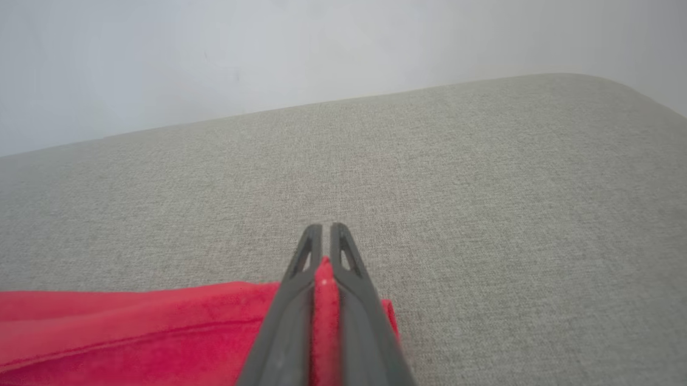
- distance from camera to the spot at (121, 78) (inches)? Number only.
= 18.5
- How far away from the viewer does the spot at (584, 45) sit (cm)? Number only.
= 46.4
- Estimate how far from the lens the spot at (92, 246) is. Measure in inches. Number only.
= 7.3
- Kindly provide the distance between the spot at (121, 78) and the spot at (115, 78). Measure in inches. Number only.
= 0.4
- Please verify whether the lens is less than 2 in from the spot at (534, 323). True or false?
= false
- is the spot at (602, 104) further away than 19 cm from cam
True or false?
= true
